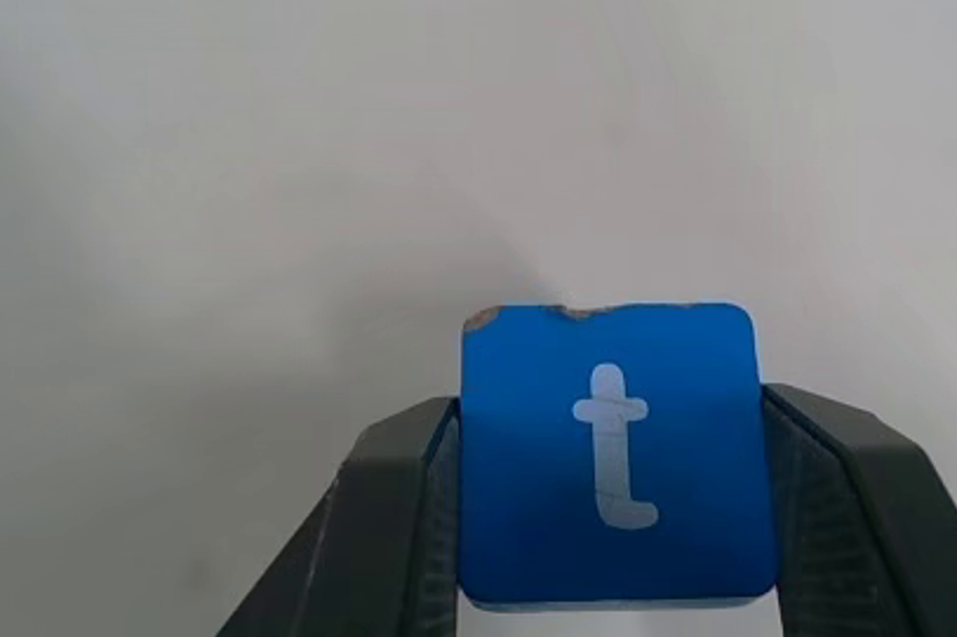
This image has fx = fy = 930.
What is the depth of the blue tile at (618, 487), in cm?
9.6
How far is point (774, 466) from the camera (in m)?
0.092
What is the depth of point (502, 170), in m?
0.135
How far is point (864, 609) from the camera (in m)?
0.068
